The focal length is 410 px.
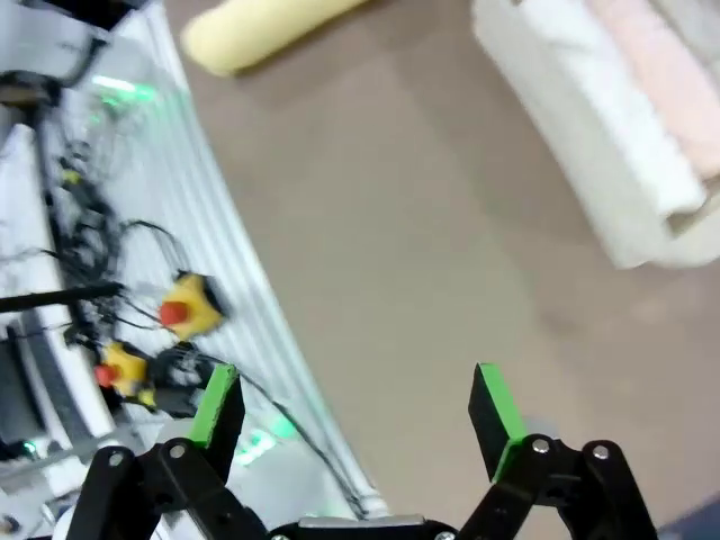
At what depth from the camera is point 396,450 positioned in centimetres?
39.9

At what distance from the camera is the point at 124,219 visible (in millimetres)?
686

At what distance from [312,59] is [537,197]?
0.272 metres

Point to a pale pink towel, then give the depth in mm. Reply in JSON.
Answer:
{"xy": [664, 68], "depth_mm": 254}

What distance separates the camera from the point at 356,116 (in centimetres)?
39.0

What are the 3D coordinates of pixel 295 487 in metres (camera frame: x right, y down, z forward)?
(-0.095, 0.304, 0.540)

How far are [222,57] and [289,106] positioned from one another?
0.093 m

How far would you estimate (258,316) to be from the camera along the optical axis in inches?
24.02

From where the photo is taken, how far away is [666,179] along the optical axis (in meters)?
0.254

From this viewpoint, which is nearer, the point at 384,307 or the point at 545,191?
the point at 545,191

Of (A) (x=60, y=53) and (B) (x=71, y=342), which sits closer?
(A) (x=60, y=53)

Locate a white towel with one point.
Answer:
(608, 100)

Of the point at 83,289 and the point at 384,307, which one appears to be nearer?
the point at 384,307

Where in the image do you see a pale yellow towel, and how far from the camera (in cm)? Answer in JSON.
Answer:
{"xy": [263, 29], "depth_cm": 35.6}

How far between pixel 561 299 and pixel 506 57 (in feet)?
0.705

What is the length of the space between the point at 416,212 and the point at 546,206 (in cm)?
12.0

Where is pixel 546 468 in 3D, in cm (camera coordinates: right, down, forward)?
(4.5, 4.6, 8.6)

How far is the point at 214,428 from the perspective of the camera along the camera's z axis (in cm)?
10.3

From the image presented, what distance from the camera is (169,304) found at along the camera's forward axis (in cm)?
54.9

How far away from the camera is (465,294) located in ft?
1.210
